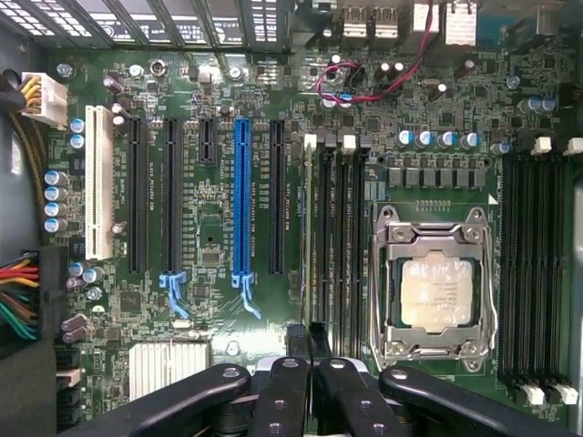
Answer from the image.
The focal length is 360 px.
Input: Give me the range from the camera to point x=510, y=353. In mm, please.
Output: 221
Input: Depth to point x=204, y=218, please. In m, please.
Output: 0.215
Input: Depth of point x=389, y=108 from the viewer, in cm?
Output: 21.8
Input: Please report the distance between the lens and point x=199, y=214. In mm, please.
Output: 215
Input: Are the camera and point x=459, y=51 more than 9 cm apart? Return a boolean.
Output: True
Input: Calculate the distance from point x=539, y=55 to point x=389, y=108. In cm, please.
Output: 10.2
